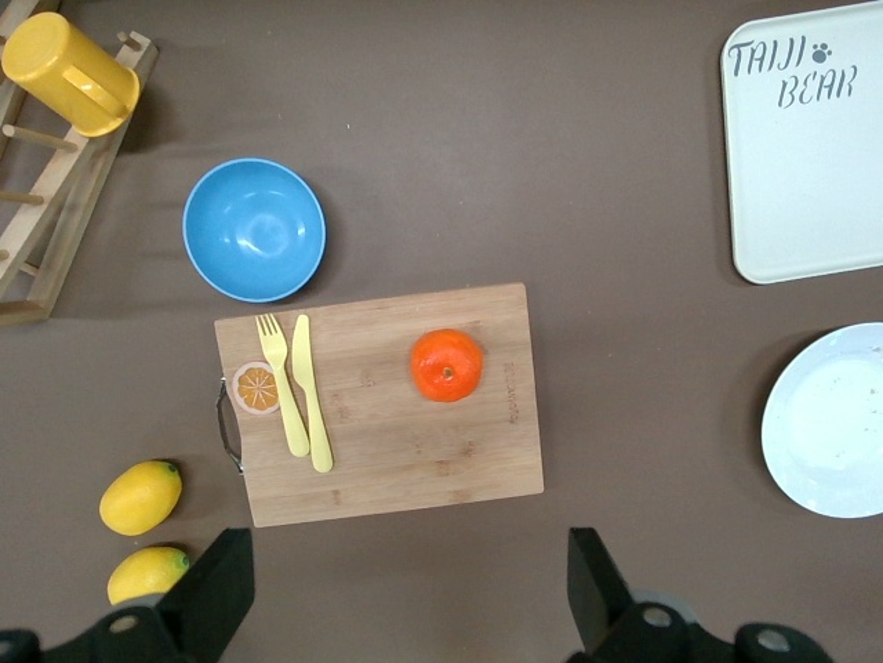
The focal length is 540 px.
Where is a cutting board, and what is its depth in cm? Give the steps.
Position in the image: (409, 452)
Opposite edges: (237, 422), (535, 388)
Span in the image = √((535 − 237)² + (422 − 388)²) = 300 px
True span ≈ 32.3 cm
Distance from the camera = focal length × true span / span in the image = 540 × 32.3 / 300 = 58.1 cm
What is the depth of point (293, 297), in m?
0.57
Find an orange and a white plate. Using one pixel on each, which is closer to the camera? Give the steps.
Orange: pixel (446, 355), depth ≈ 51.2 cm
White plate: pixel (822, 417), depth ≈ 60.5 cm
Depths: 51.2 < 60.5
Closer to the camera: orange
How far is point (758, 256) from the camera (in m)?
0.57
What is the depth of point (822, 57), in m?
0.55
